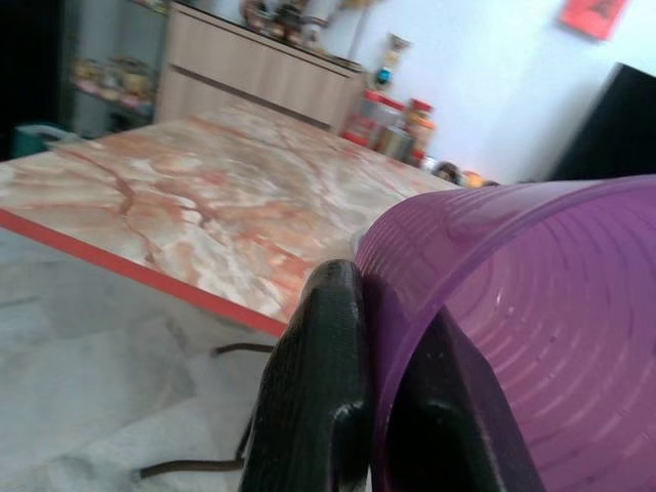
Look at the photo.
Looking at this photo, what's the depth of the surface at x=166, y=272 (centimeters)?
37.1cm.
How far away does the surface at x=255, y=254 sit from the point where this was shot (centimeters)?
45.2cm.
So is the surface at x=502, y=315 further from the camera than 6cm, would you say? Reply YES or NO.
YES.
How far does the surface at x=445, y=230 lie from the point of view of this shot (centimeters)?
7.7cm.
How far is the surface at x=340, y=141 from me, looking through this camera (centimeters)?
111.0cm.
I need to know if the surface at x=605, y=394 is closer than 30cm to the camera. Reply YES or NO.
YES.
Report the depth value at the surface at x=519, y=402. Give it in centimeters.
12.7cm.
